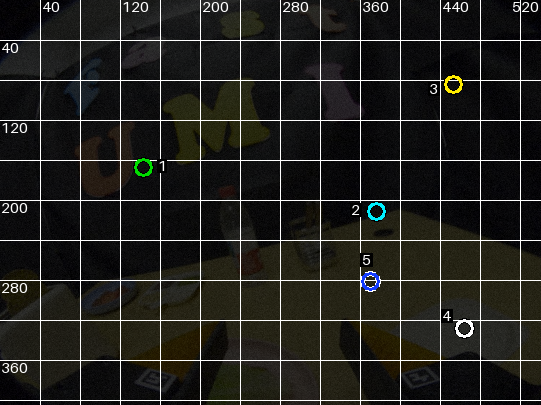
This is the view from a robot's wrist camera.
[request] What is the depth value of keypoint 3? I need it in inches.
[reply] Its depth is about 22.0 inches.
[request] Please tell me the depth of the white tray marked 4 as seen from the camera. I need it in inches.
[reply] 5.8 inches from the camera.
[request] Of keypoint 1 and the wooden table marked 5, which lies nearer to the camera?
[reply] The wooden table marked 5.
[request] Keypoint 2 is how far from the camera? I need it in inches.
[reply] It's 33.3 inches away.
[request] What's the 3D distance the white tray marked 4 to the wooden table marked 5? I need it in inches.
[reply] ~8.1 inches
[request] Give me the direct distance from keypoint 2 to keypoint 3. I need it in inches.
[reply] ~27.7 inches
